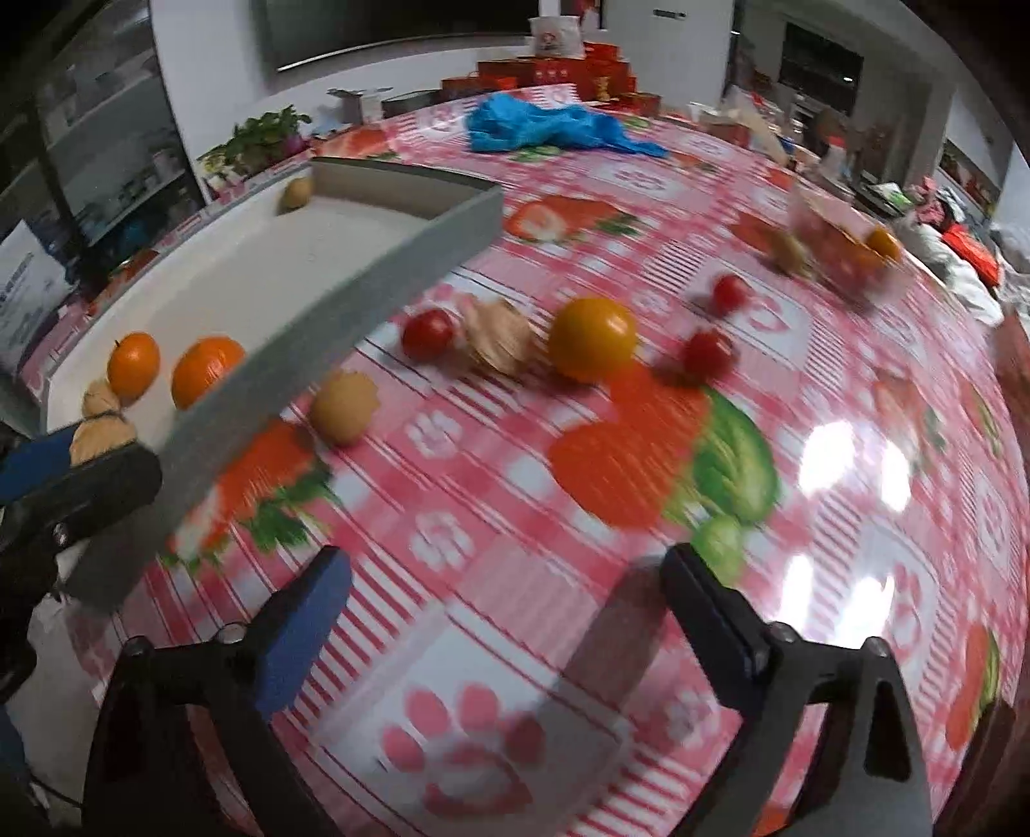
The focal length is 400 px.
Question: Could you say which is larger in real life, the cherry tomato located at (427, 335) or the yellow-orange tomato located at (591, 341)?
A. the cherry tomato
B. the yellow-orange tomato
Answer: B. the yellow-orange tomato

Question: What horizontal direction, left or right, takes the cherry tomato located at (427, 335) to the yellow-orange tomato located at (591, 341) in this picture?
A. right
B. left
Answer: A. right

